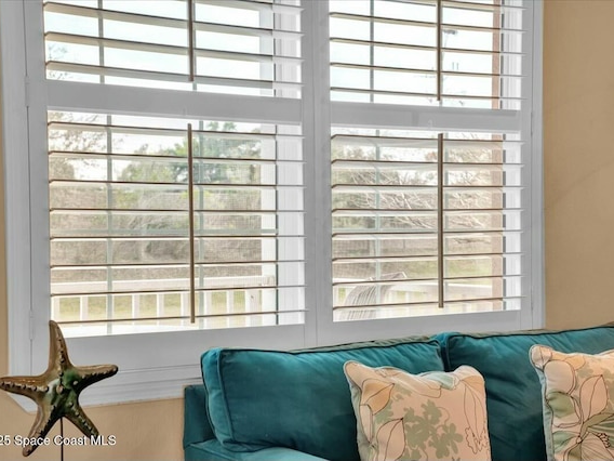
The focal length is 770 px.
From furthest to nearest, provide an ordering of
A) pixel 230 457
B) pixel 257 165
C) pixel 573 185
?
pixel 573 185, pixel 257 165, pixel 230 457

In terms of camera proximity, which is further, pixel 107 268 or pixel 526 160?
pixel 526 160

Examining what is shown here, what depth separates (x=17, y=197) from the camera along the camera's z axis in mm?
2201

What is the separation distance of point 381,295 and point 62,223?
44.1 inches

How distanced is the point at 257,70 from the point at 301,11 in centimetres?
24

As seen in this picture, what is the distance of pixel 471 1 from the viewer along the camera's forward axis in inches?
114

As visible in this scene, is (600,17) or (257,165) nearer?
(257,165)

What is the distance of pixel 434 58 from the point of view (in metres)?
2.83

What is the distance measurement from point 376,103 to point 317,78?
0.82ft

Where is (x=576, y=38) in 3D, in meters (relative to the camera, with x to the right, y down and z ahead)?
(1.07, -0.76, 3.06)

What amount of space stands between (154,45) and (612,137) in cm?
186

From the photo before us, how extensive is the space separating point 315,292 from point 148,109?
2.66 feet

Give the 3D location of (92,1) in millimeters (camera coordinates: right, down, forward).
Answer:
(-649, -692, 2343)

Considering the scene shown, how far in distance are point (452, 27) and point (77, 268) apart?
1.56 m

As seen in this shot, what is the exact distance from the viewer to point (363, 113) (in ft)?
8.87

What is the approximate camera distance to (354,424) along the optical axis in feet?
6.98

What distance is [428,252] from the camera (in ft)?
9.23

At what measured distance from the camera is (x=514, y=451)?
7.47 ft

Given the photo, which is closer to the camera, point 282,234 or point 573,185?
point 282,234

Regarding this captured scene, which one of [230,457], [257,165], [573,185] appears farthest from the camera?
[573,185]

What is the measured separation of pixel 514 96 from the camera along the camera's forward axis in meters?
2.97

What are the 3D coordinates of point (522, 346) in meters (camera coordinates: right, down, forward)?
(0.69, 0.37, 2.47)

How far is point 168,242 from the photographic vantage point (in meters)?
2.44
